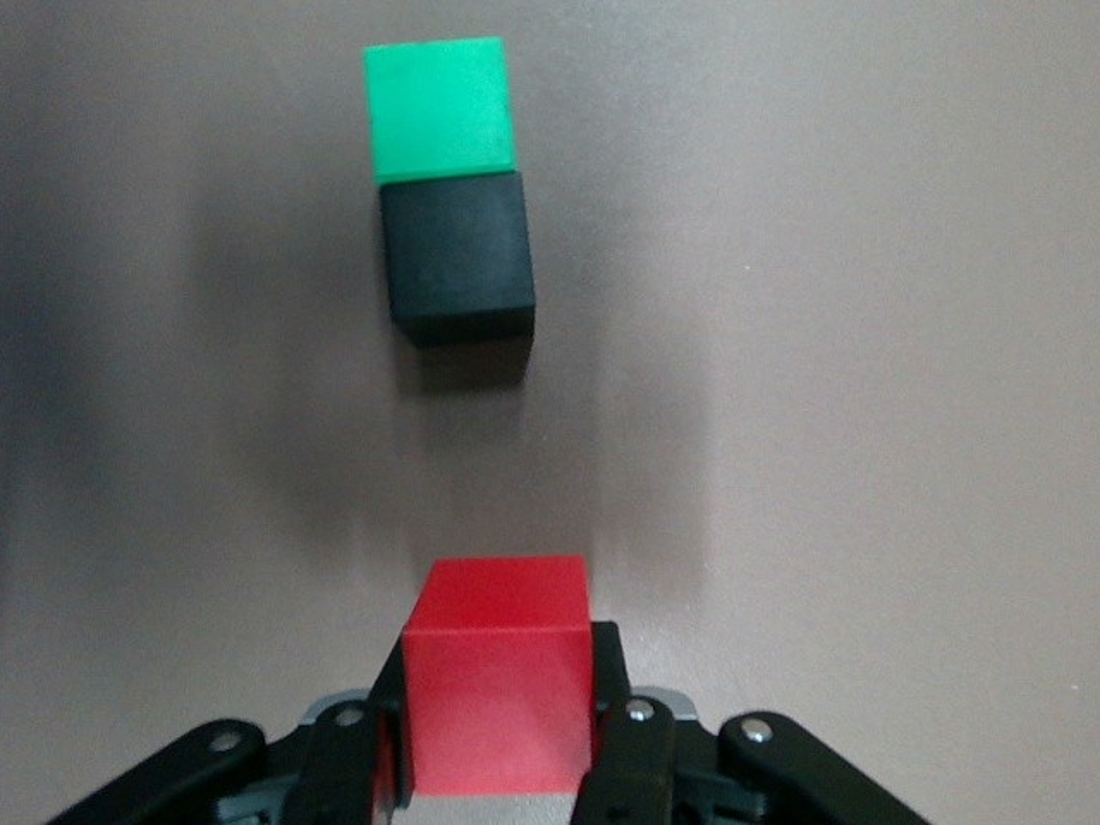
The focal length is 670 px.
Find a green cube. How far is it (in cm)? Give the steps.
Location: (437, 95)
Edge pixels: (370, 116), (507, 102)
Size in the image = √((507 − 370)² + (116 − 102)²) = 138 px
Real size ≈ 3.4 cm
Depth = focal length × real size ÷ size in the image = 670 × 3.4 ÷ 138 = 16.5 cm
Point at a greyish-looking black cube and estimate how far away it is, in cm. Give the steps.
Location: (459, 279)
Edge pixels: (385, 267), (529, 253)
Size in the image = √((529 − 385)² + (267 − 253)²) = 145 px
Real size ≈ 3.5 cm
Depth = focal length × real size ÷ size in the image = 670 × 3.5 ÷ 145 = 16.2 cm
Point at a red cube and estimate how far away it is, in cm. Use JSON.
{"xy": [499, 631], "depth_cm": 12.1}
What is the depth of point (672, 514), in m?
0.195
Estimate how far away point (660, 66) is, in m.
0.204
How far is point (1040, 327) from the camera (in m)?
0.204
